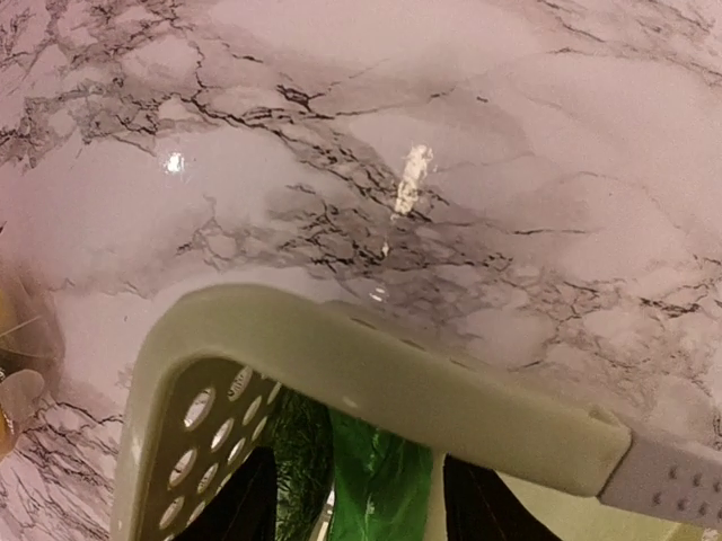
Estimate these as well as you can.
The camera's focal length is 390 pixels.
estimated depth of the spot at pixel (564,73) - 11.1 centimetres
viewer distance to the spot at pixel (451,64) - 11.8 centimetres
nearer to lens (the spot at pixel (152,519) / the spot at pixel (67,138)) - The spot at pixel (152,519)
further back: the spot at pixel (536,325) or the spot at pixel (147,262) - The spot at pixel (147,262)
